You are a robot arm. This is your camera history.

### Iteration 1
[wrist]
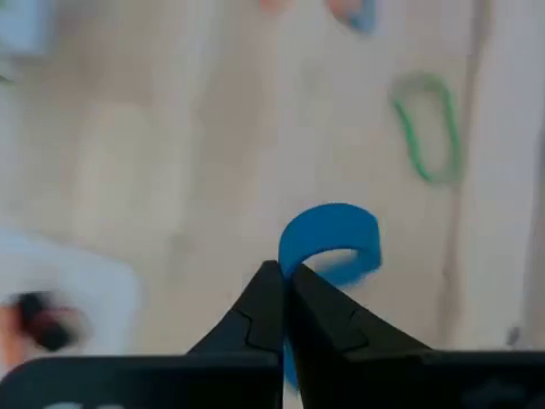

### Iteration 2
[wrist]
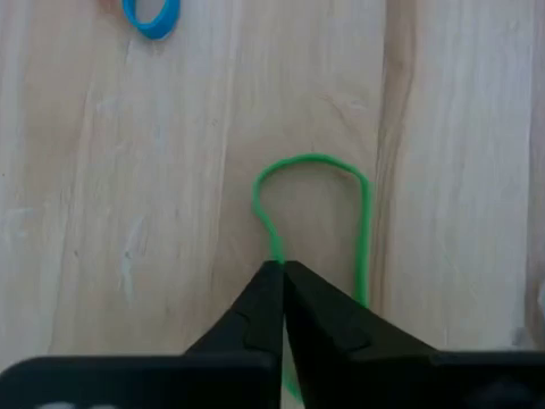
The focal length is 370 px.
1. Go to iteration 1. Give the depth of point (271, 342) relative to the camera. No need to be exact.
6cm, roughly.
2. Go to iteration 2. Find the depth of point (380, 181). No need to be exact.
Around 11cm.
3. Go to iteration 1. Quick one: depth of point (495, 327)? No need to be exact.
About 25cm from the camera.
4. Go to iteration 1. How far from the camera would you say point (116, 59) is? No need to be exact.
The depth is 31cm.
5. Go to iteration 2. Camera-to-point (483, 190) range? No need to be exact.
Depth: 11cm.
